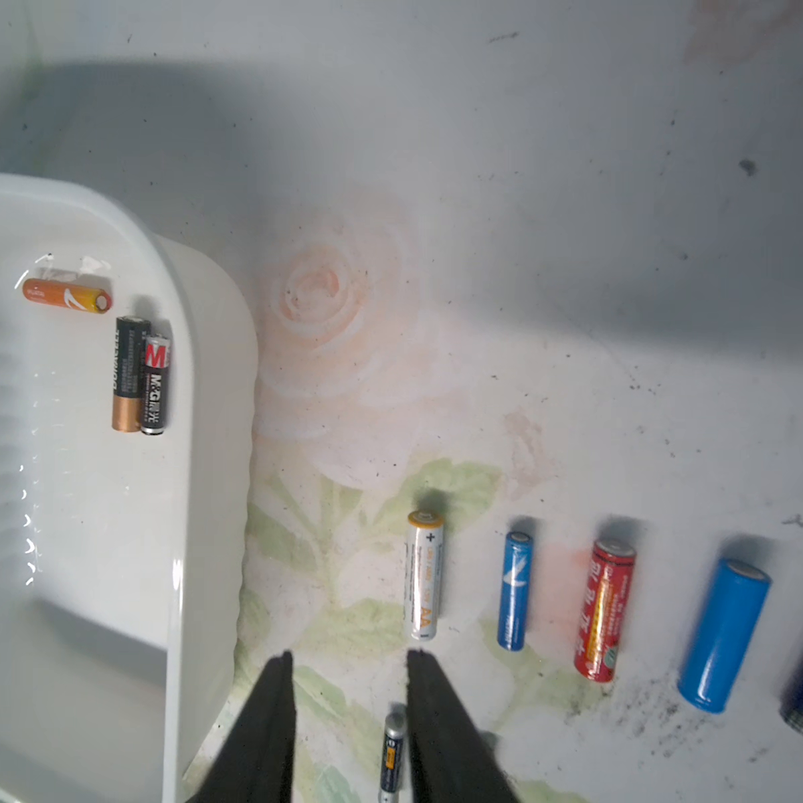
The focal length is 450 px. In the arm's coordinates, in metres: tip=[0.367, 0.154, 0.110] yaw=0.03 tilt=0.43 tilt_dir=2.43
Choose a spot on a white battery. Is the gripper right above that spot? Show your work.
White battery: at (423, 547)
Where the gripper would land: (339, 670)
Gap right in the image ≈ 0.007 m
Gap up in the image ≈ -0.012 m (as if seen from straight overhead; perspective puts the point's pixel above the landing spot)
Image right, in the arm's axes = (cos(yaw), sin(yaw)) = (cos(0.03), sin(0.03)) = (1.000, 0.030)
Image up, in the arm's axes = (-sin(yaw), cos(yaw)) = (-0.030, 1.000)
Move = gap right × image right + gap up × image up = 0.007 × (1.000, 0.030) + (-0.012) × (-0.030, 1.000) = (0.007, -0.012) m
Target = tip + move = (0.367, 0.154) + (0.007, -0.012) = (0.374, 0.142) m
Length of the move = √(0.007² + (-0.012)²) = 0.014 m
Lined up (within 0.02 m)? 0.014 < 0.02, so yes
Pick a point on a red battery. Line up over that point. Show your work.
Red battery: at (611, 570)
Where the gripper would land: (339, 670)
Gap right in the image ≈ 0.071 m
Gap up in the image ≈ -0.010 m (as if seen from straight overhead; perspective puts the point's pixel above the landing spot)
Image right, in the arm's axes = (cos(yaw), sin(yaw)) = (cos(0.03), sin(0.03)) = (1.000, 0.030)
Image up, in the arm's axes = (-sin(yaw), cos(yaw)) = (-0.030, 1.000)
Move = gap right × image right + gap up × image up = 0.071 × (1.000, 0.030) + (-0.010) × (-0.030, 1.000) = (0.071, -0.008) m
Target = tip + move = (0.367, 0.154) + (0.071, -0.008) = (0.438, 0.146) m
Length of the move = √(0.071² + (-0.008)²) = 0.071 m
Lined up already (within 0.02 m)? 0.071 ≥ 0.02, so no
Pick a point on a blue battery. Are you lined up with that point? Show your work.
Blue battery: at (741, 587)
Where the gripper would land: (339, 670)
Gap right in the image ≈ 0.108 m
Gap up in the image ≈ -0.009 m (as if seen from straight overhead; perspective puts the point's pixel above the landing spot)
Image right, in the arm's axes = (cos(yaw), sin(yaw)) = (cos(0.03), sin(0.03)) = (1.000, 0.030)
Image up, in the arm's axes = (-sin(yaw), cos(yaw)) = (-0.030, 1.000)
Move = gap right × image right + gap up × image up = 0.108 × (1.000, 0.030) + (-0.009) × (-0.030, 1.000) = (0.108, -0.006) m
Target = tip + move = (0.367, 0.154) + (0.108, -0.006) = (0.475, 0.148) m
Length of the move = √(0.108² + (-0.006)²) = 0.108 m
Lined up (within 0.02 m)? 0.108 ≥ 0.02, so no
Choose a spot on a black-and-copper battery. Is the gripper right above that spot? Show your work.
Black-and-copper battery: at (129, 327)
Where the gripper would land: (339, 670)
Gap right in the image ≈ -0.125 m
Gap up in the image ≈ 0.066 m
Image right, in the arm's axes = (cos(yaw), sin(yaw)) = (cos(0.03), sin(0.03)) = (1.000, 0.030)
Image up, in the arm's axes = (-sin(yaw), cos(yaw)) = (-0.030, 1.000)
Move = gap right × image right + gap up × image up = -0.125 × (1.000, 0.030) + 0.066 × (-0.030, 1.000) = (-0.127, 0.062) m
Target = tip + move = (0.367, 0.154) + (-0.127, 0.062) = (0.240, 0.216) m
Length of the move = √((-0.127)² + 0.062²) = 0.141 m
Lined up (within 0.02 m)? 0.141 ≥ 0.02, so no
